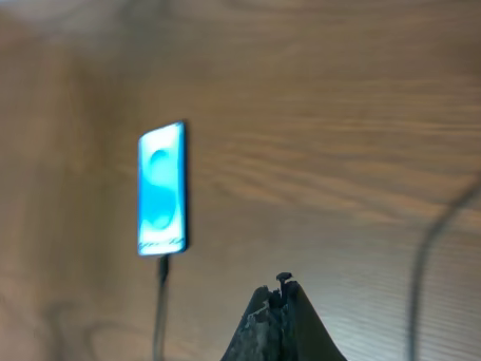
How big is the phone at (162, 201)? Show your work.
Physical span ≈ 15.5 cm
Edges: (162, 127), (162, 253)
Apparent span = 253 − 127 = 126 px
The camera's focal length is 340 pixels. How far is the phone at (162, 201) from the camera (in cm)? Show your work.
Depth = focal length × physical span / apparent span = 340 × 15.5 / 126 = 41.8 cm
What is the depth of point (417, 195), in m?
0.283
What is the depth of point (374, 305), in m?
0.286
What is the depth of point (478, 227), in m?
0.259
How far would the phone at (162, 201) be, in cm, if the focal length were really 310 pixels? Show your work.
Depth = focal length × physical span / apparent span = 310 × 15.5 / 126 = 38.1 cm
